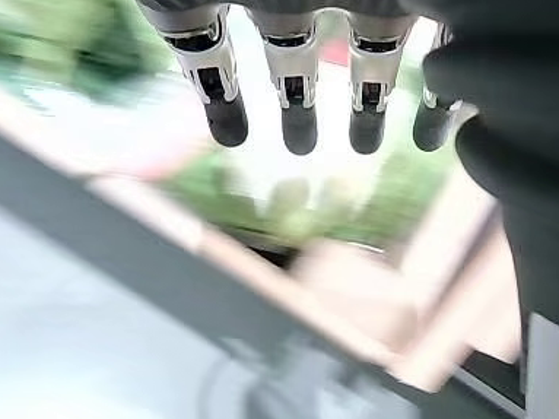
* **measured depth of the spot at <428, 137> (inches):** 6.1
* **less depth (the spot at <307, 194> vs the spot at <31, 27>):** spot at <307, 194>
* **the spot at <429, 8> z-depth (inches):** 2.5
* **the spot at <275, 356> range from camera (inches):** 27.1
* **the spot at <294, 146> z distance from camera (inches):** 6.7
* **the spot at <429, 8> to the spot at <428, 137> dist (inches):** 3.8
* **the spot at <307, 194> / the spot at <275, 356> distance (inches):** 20.6
